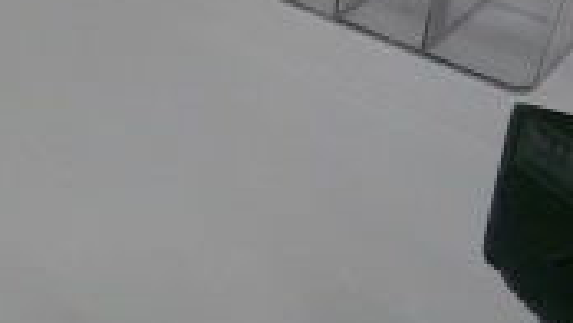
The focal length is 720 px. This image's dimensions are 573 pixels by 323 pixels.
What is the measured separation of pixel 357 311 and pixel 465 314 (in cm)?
3.0

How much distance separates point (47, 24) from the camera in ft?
1.04

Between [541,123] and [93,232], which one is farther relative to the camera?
[93,232]

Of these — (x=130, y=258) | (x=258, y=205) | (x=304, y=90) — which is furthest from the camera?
(x=304, y=90)

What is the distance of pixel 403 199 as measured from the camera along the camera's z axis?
0.25m

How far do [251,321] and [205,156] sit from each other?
0.229 feet

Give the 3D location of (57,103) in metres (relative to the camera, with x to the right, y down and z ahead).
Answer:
(-0.090, -0.023, 0.274)

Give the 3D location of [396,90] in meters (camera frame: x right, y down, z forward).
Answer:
(0.041, -0.028, 0.291)

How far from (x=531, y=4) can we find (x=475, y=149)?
0.06 m

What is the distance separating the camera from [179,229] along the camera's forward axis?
231mm

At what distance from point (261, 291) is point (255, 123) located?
0.08 meters

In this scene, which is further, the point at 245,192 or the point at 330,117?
the point at 330,117

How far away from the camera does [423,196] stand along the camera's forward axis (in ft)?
0.82

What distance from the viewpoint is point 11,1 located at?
0.33 meters

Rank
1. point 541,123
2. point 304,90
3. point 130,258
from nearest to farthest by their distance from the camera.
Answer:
point 541,123 → point 130,258 → point 304,90

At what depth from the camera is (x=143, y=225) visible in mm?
231

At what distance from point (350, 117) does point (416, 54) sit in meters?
0.05

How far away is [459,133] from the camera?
27.4cm

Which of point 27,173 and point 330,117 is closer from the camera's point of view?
point 27,173

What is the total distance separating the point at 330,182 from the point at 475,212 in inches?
1.79

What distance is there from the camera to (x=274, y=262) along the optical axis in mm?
225

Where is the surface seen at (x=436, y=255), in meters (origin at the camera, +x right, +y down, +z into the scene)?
(0.043, 0.028, 0.231)

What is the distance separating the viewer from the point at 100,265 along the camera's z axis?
0.22m
